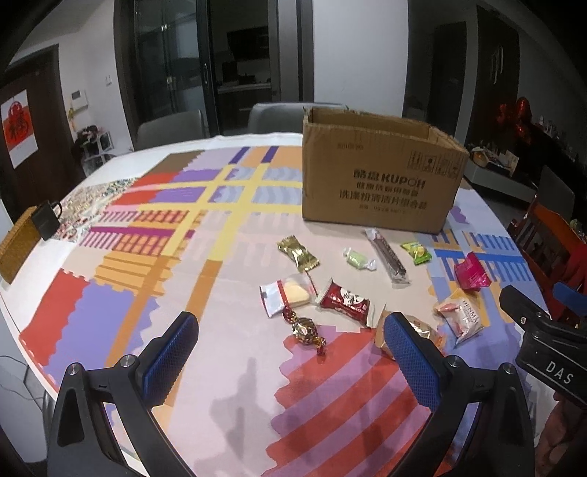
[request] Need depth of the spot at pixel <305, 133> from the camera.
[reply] 0.249 metres, roughly.
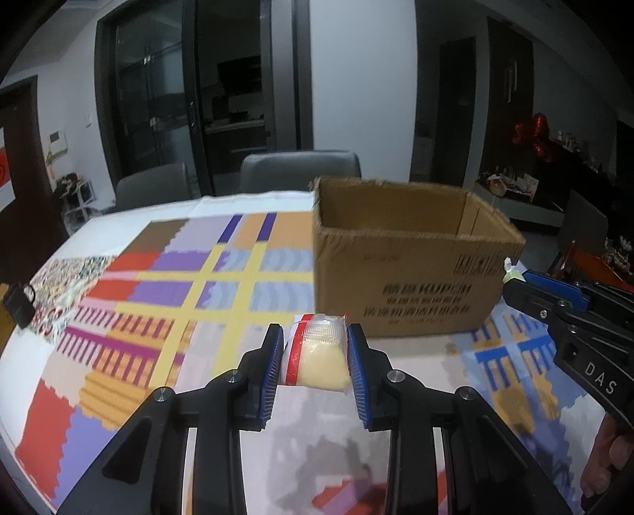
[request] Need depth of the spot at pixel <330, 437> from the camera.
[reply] 0.197 metres, roughly.
